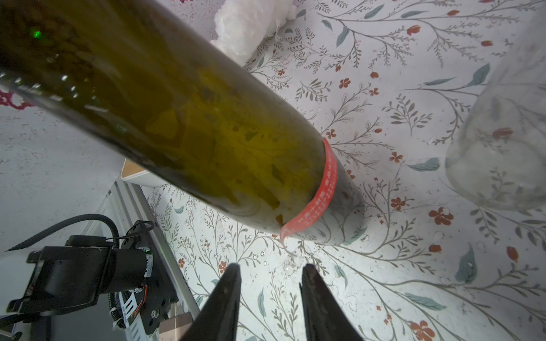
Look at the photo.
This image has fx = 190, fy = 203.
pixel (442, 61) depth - 232 mm
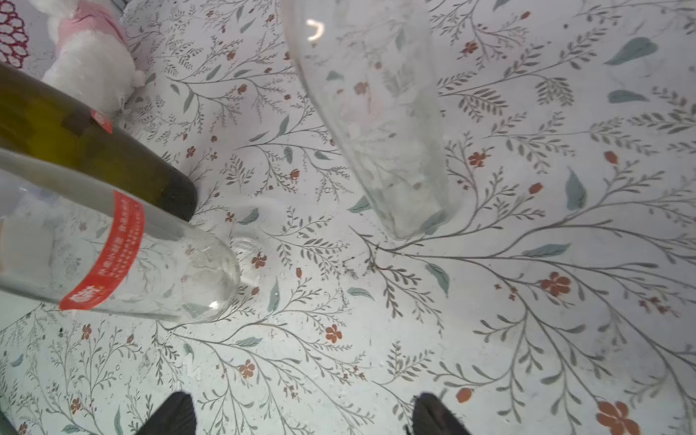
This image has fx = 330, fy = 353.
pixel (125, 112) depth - 519 mm
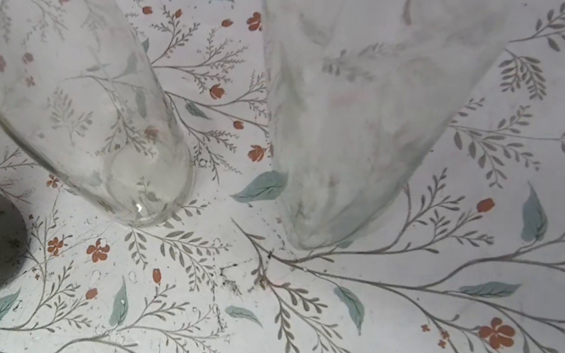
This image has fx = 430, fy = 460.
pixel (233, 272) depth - 286 mm
